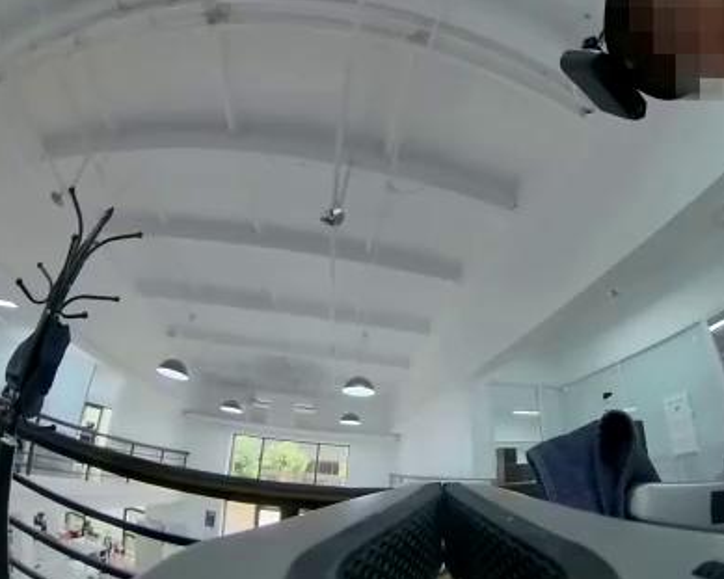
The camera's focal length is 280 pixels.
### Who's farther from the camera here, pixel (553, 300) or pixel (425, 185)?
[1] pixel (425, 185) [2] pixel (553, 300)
1

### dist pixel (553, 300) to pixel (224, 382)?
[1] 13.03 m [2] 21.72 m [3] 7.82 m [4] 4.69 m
3

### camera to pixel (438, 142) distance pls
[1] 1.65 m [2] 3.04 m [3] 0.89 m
2

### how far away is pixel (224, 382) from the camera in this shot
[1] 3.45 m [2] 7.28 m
2

